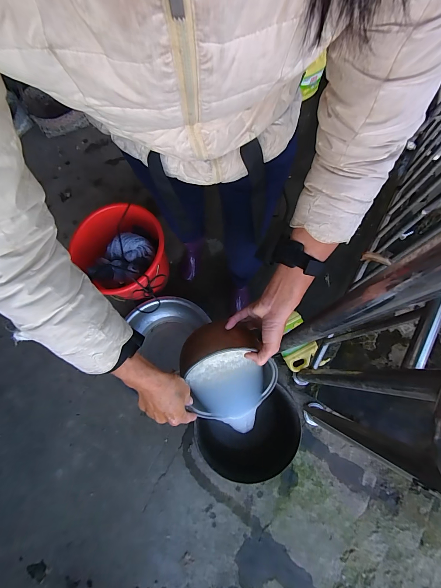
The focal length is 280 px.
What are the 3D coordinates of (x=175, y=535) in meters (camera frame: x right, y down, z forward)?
(-0.174, 0.936, 1.072)

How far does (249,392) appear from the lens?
53.3cm

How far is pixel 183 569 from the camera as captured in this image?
3.426ft

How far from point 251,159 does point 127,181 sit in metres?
1.388

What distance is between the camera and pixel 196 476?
1122mm

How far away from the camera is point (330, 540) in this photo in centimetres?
109.1

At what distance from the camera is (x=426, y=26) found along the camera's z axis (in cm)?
17.8

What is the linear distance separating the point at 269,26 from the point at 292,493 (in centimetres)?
137.8

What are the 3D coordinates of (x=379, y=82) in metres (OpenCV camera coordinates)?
(0.124, -0.165, 0.217)

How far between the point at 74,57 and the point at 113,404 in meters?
1.290

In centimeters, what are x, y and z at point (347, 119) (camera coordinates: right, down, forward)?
(11.9, -16.3, 25.8)

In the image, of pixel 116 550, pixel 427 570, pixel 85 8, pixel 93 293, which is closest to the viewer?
pixel 85 8

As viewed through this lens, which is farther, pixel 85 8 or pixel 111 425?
pixel 111 425

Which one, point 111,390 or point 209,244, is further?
point 209,244

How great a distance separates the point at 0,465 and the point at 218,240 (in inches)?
54.47

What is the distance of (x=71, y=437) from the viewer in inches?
46.29

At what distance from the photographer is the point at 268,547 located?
1074 mm

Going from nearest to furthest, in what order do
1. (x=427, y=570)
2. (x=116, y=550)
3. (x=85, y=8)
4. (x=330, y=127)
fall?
(x=85, y=8), (x=330, y=127), (x=116, y=550), (x=427, y=570)

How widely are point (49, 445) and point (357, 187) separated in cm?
143.2

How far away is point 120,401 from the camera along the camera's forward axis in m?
1.171

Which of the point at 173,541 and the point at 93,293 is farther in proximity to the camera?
the point at 173,541

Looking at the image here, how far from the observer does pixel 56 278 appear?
0.282 meters

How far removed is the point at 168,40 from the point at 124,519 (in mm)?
1402
